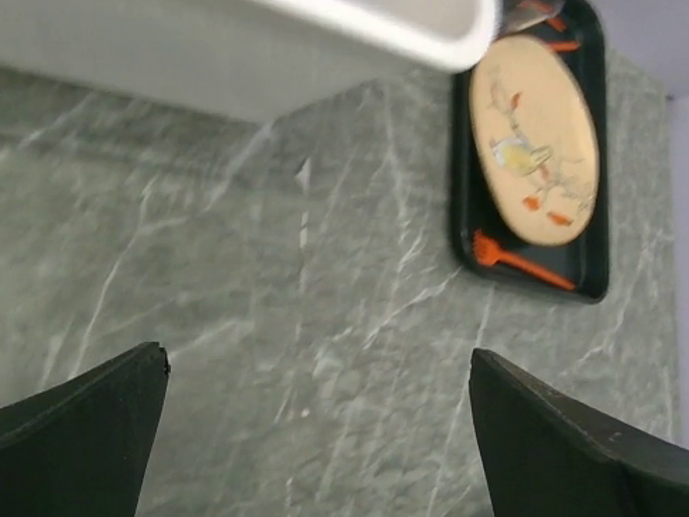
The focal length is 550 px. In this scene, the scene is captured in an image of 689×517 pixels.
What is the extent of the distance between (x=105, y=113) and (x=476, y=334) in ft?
1.096

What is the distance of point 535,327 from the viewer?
53.4 centimetres

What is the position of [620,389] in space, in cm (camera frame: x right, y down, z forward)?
(31.5, 14.9, 62.1)

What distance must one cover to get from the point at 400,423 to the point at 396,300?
93 mm

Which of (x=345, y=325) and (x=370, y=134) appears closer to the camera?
(x=345, y=325)

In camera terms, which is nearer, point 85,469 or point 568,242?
point 85,469

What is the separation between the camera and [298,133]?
39.1cm

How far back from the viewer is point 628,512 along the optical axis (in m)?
0.066

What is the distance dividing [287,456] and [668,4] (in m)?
0.652

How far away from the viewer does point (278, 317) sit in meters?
0.361

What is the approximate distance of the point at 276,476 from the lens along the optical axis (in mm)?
343

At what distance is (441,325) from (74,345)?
0.279 metres

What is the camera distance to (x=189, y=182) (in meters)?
0.336

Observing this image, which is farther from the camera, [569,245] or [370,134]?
[569,245]

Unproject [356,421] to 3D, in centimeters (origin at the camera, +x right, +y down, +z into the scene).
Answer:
(0.9, 11.6, 38.8)

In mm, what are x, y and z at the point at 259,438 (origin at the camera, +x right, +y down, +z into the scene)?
(-54, 113, 340)

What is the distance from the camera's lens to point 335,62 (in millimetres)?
248

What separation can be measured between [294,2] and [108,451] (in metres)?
0.150

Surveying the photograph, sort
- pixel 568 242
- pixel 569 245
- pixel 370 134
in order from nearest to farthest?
pixel 370 134 < pixel 568 242 < pixel 569 245

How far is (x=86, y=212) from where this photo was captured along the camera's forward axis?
11.70 inches

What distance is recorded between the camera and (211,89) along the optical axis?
29.1 cm

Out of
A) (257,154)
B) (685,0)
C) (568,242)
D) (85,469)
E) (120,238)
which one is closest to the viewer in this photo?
(85,469)

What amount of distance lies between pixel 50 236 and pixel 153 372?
18.6 cm
